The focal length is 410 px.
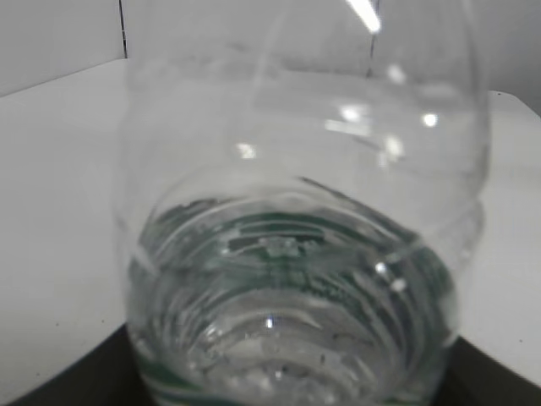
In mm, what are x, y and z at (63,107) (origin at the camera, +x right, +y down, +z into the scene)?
(-211, -83, 427)

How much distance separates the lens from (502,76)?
1.783 ft

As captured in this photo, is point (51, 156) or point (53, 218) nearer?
point (53, 218)

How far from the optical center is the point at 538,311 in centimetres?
20.6

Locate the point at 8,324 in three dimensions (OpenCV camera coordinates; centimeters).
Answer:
(-11.9, 6.2, 19.1)

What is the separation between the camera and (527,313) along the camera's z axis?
0.206 meters

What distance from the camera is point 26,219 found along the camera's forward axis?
10.23 inches

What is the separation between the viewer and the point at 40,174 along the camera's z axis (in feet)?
1.010

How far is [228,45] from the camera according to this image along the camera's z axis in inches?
21.51

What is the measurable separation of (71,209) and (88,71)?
31.6 cm

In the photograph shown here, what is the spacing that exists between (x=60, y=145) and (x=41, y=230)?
12.3cm

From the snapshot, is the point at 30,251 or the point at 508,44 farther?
the point at 508,44

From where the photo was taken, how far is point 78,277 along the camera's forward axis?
0.218 meters

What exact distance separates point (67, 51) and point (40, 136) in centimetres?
19.1

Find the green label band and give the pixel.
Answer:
[286, 244]

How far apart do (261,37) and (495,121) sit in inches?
11.75

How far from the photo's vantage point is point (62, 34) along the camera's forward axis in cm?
49.5

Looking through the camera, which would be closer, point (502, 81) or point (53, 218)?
point (53, 218)
